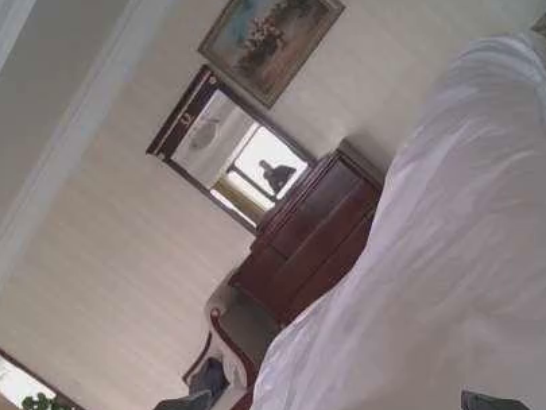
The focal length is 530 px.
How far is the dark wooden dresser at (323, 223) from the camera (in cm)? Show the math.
Real span ≈ 116.4 cm
Edges: (256, 301), (372, 168)
Span in the image = √((372 − 256)² + (301 − 168)²) = 176 px
Depth = focal length × real span ÷ span in the image = 530 × 116.4 ÷ 176 = 350.5 cm
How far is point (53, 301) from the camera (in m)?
4.33
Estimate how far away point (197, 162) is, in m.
3.72
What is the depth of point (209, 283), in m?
4.10
